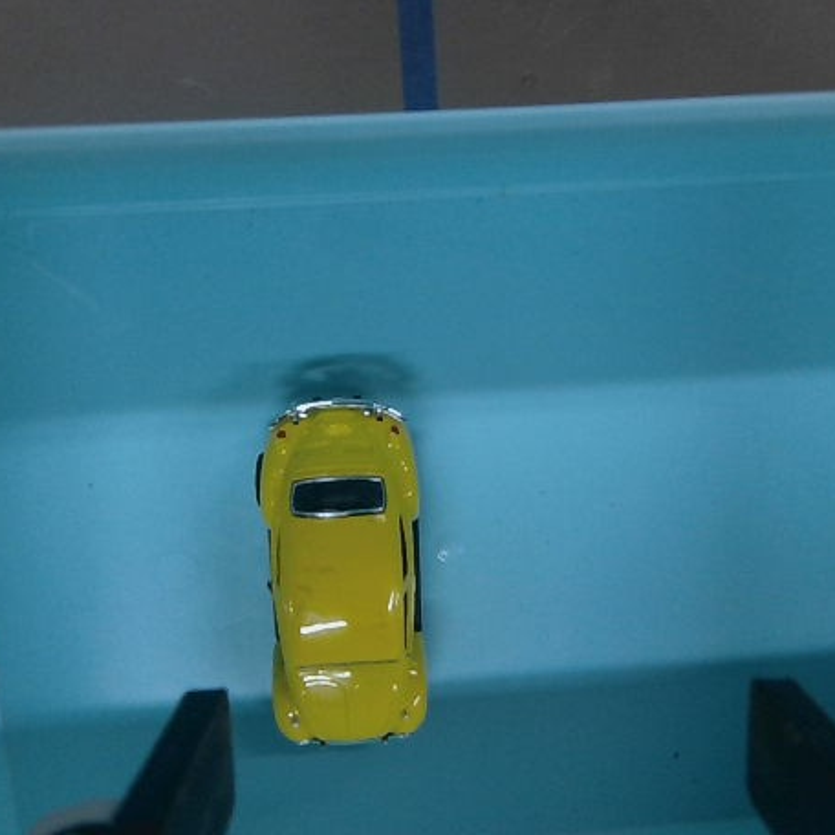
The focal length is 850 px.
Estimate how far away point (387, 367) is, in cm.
25.1
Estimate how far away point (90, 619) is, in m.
0.266
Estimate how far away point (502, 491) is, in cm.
26.4
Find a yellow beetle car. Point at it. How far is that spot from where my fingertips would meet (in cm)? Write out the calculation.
Where the fingertips would meet: at (485, 708), depth ~ 16.0 cm
Yellow beetle car: at (337, 497), depth ~ 22.4 cm
Ahead = object depth - fingertip depth = 22.4 - 16.0 = 6.4 cm
Right of the fingertips ~ -3.5 cm
Down from the fingertips ~ -3.2 cm
Distance = sqrt(ahead**2 + right**2 + down**2) = sqrt(6.4**2 + (-3.5)**2 + (-3.2)**2) = 8.0 cm
